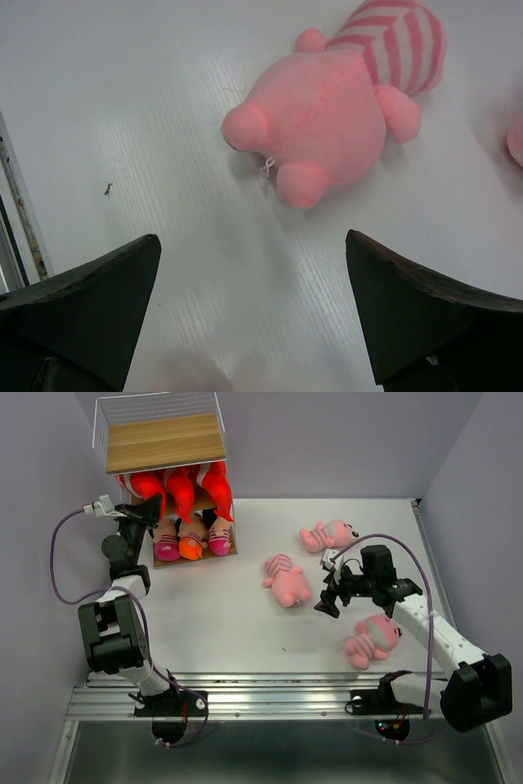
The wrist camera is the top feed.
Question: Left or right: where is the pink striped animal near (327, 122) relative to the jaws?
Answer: Right.

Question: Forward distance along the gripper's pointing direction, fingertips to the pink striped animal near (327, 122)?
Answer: 107 millimeters.

